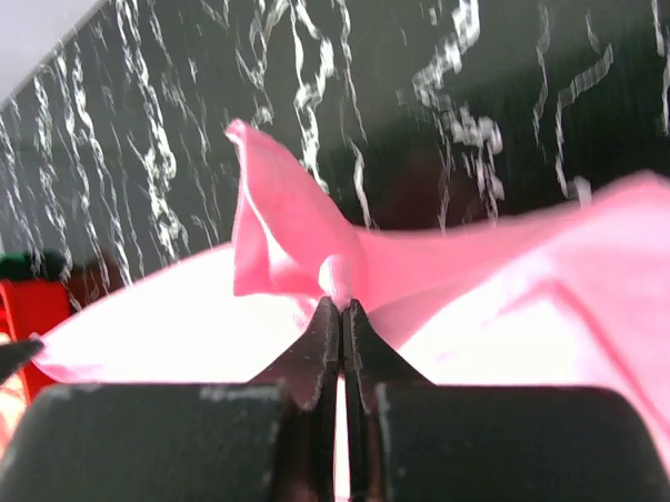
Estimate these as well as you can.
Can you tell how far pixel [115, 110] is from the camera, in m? 0.50
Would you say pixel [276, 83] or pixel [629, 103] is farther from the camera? pixel [276, 83]
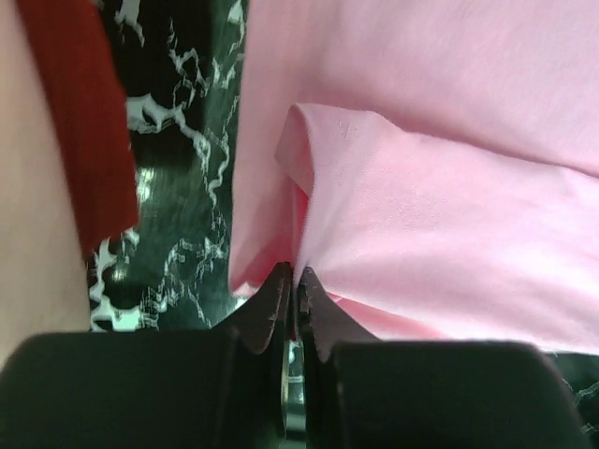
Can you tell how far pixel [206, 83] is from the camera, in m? 0.14
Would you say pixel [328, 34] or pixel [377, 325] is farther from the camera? pixel [377, 325]
